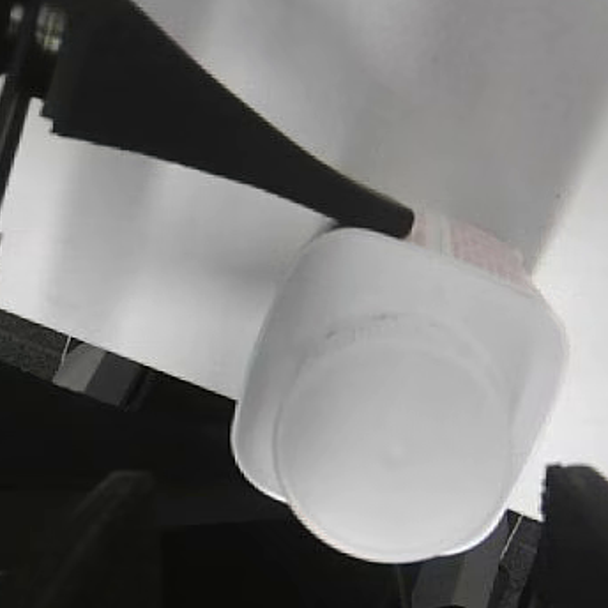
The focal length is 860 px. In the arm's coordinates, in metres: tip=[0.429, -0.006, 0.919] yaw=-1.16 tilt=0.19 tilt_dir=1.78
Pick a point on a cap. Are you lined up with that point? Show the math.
Cap: at (398, 426)
Where the gripper would land: (373, 458)
Offset right in the picture ≈ 0.003 m
Offset up in the picture ≈ 0.005 m
Picture right, in the arm's axes = (cos(yaw), sin(yaw)) = (cos(-1.16), sin(-1.16)) = (0.399, -0.917)
Picture up, in the arm's axes = (-sin(yaw), cos(yaw)) = (0.917, 0.399)
Move = offset right * picture right + offset up * picture up = 0.003 * (0.399, -0.917) + 0.005 * (0.917, 0.399) = (0.006, -0.001) m
Target = tip + move = (0.429, -0.006) + (0.006, -0.001) = (0.435, -0.007) m
Length of the move = sqrt(0.006^2 + (-0.001)^2) = 0.006 m
Lined up (within 0.02 m)? 0.006 < 0.02, so yes
